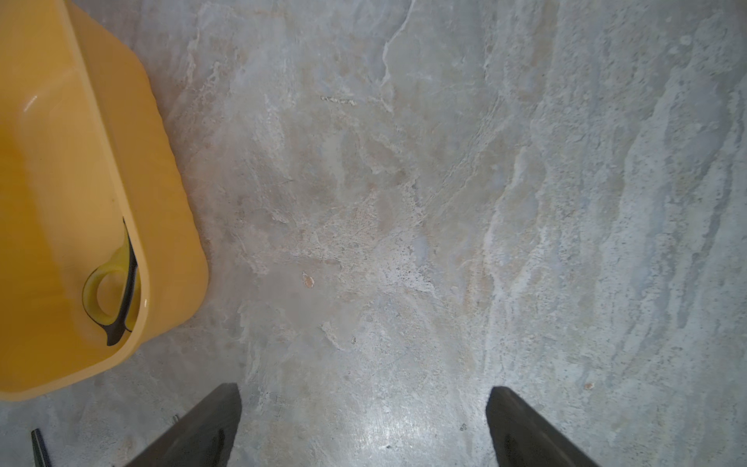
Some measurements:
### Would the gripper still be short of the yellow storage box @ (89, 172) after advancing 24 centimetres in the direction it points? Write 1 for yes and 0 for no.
0

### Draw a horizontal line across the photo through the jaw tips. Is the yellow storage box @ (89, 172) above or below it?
above

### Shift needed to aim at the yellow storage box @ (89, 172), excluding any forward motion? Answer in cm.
left: 24.8 centimetres, then up: 3.7 centimetres

